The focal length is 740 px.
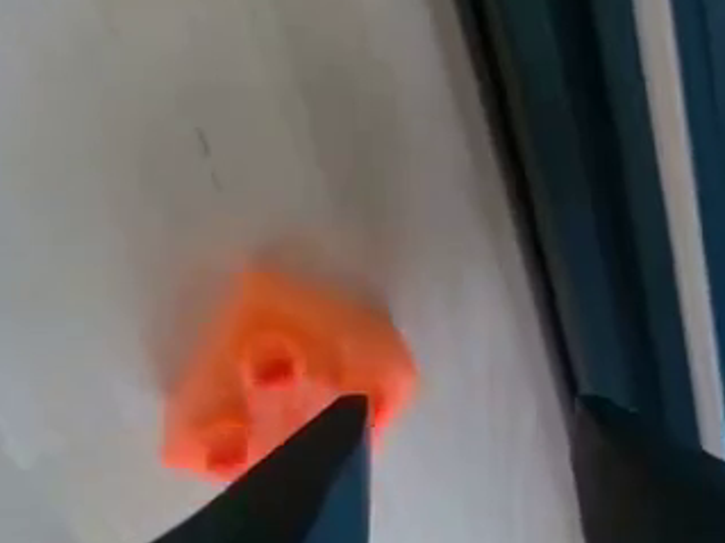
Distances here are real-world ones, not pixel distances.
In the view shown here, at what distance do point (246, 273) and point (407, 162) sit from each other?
0.114ft

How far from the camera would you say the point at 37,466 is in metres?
0.136

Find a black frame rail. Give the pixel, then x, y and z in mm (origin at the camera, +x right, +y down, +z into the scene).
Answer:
[578,151], at (37, -21, 126)

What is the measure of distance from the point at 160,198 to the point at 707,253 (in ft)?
0.340

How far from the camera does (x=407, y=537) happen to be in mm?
160

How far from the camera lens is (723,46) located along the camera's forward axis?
130mm

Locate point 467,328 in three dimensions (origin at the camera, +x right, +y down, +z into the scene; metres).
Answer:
(0.021, 0.011, 0.145)

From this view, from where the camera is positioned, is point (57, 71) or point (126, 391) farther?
point (126, 391)

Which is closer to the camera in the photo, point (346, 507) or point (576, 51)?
point (346, 507)

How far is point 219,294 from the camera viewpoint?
13.2 cm

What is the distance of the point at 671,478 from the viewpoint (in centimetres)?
7.5

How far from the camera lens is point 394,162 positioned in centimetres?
13.1

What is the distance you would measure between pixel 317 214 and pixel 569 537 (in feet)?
0.331

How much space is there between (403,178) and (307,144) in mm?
18

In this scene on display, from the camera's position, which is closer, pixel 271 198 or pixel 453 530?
pixel 271 198

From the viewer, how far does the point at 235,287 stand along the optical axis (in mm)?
132

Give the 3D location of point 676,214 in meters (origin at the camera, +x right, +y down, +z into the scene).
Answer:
(0.058, -0.010, 0.134)

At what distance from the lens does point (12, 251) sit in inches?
4.82
